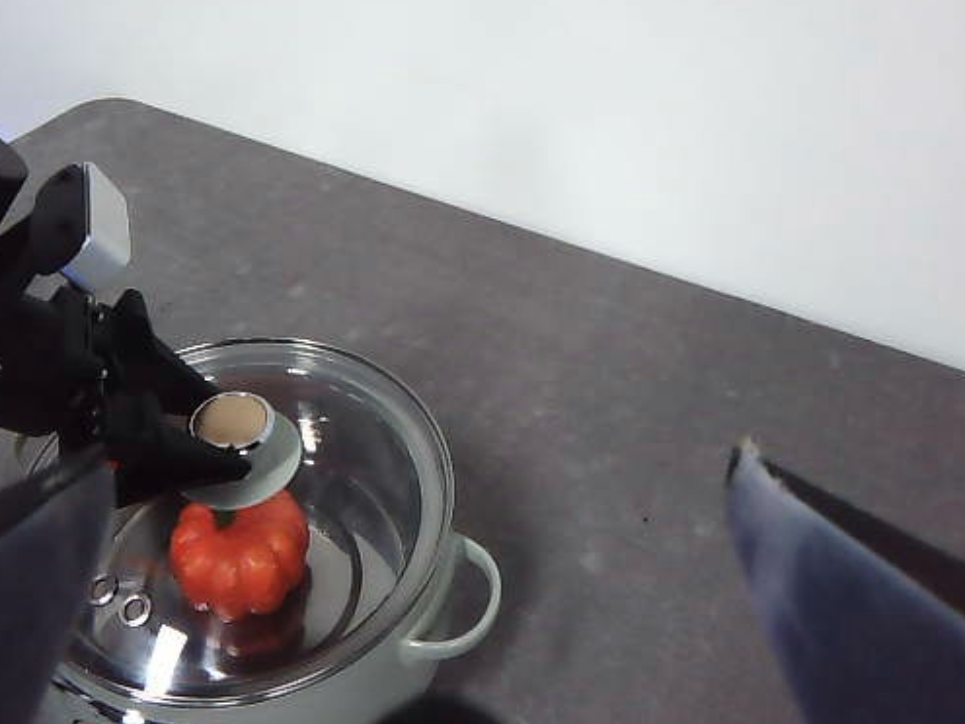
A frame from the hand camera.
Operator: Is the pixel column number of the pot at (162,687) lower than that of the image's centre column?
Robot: Yes.
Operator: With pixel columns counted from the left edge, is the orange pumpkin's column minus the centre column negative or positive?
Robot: Negative.
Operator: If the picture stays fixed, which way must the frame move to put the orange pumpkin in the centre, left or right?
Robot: Left.
